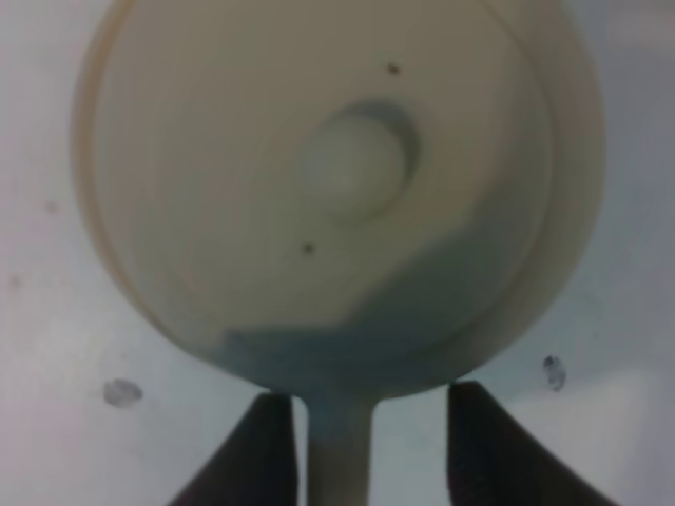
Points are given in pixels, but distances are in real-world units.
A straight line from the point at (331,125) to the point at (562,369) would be 8.8cm long.
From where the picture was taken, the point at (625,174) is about 16.1cm away.
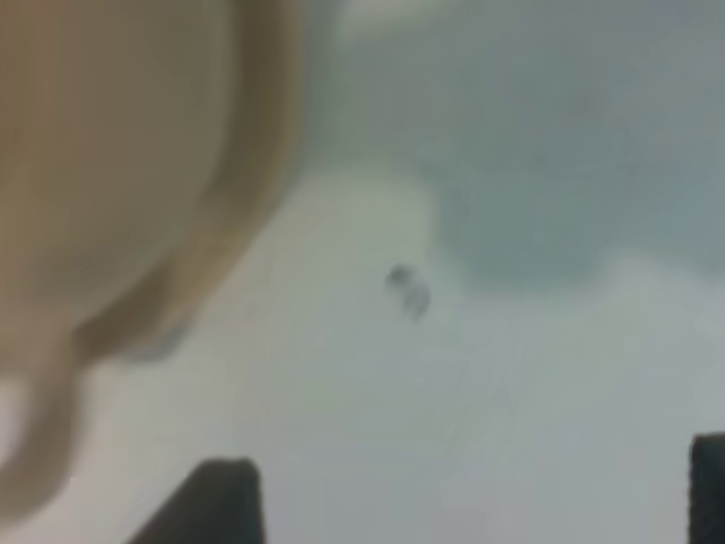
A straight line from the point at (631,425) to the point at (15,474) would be 10.4cm long.
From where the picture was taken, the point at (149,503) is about 19.3cm away.
